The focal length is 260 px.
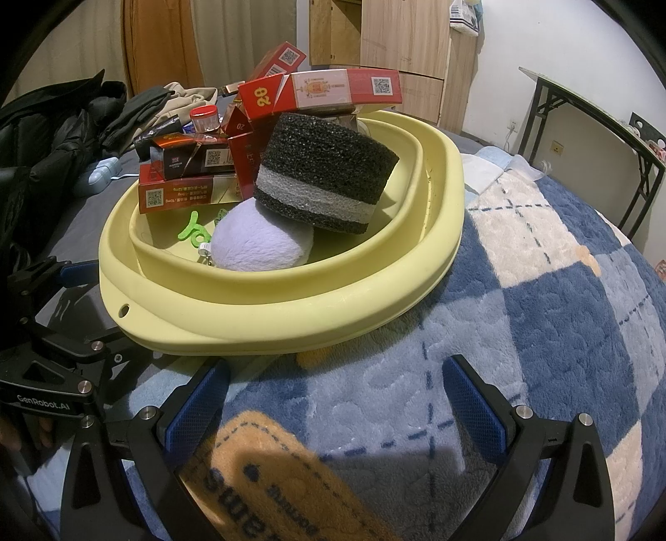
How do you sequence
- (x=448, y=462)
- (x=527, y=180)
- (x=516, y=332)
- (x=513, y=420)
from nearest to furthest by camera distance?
(x=513, y=420), (x=448, y=462), (x=516, y=332), (x=527, y=180)

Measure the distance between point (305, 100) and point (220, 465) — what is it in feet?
0.583

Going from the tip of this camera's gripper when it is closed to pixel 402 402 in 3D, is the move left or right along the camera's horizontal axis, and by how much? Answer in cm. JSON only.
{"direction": "right", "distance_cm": 2.7}

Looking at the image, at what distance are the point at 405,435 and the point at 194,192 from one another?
0.187 metres

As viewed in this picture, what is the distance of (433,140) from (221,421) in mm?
221

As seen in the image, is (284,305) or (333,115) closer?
(284,305)

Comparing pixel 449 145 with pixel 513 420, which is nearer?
pixel 513 420

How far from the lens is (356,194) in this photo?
0.366 feet

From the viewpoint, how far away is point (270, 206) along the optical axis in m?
0.115

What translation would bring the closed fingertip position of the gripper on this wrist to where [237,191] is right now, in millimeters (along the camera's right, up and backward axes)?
(-73, 109, -41)

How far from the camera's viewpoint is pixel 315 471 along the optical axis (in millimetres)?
81

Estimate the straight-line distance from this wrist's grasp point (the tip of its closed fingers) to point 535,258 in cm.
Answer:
14.4

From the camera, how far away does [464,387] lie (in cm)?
8.1

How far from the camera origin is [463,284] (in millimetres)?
125

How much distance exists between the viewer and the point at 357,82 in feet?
0.344

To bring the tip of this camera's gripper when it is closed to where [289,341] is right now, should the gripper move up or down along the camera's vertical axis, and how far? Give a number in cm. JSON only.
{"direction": "up", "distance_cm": 2.0}

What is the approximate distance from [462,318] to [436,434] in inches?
2.25

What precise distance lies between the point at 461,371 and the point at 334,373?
5.2 centimetres

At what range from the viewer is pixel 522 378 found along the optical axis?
0.092m

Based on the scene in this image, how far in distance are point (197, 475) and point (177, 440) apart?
0.037 m

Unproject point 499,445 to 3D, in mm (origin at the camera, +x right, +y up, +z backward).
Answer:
(50, -47, -53)

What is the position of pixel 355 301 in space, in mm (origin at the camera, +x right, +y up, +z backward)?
(7, -4, -83)

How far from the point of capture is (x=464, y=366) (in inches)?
3.48

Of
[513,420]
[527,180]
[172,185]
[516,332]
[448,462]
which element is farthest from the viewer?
[527,180]

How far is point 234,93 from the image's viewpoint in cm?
43.1

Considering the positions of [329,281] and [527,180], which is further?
[527,180]

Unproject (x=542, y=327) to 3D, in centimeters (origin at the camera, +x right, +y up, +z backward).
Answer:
(11.4, -2.1, -10.3)
